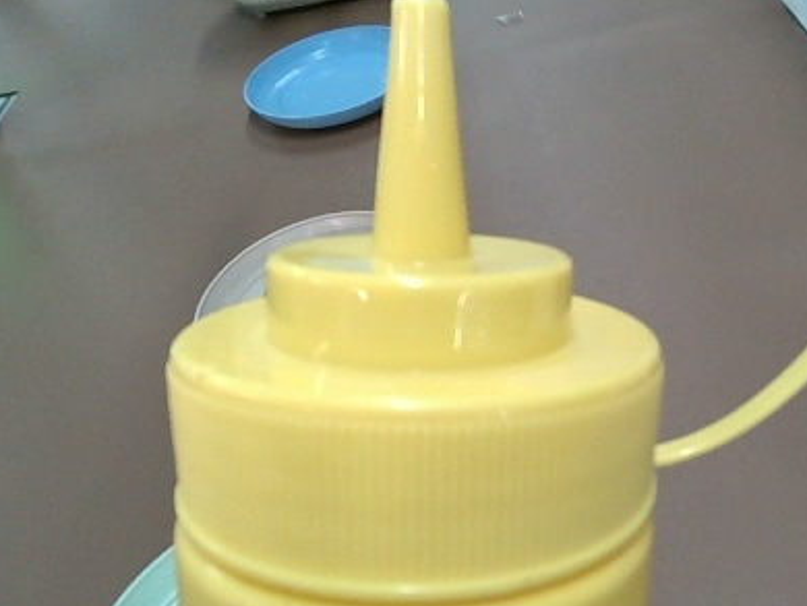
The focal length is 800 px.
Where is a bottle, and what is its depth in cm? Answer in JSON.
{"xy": [419, 513], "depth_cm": 7.7}
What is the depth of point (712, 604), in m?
0.417
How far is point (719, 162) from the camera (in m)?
0.680
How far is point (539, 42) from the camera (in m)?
0.886
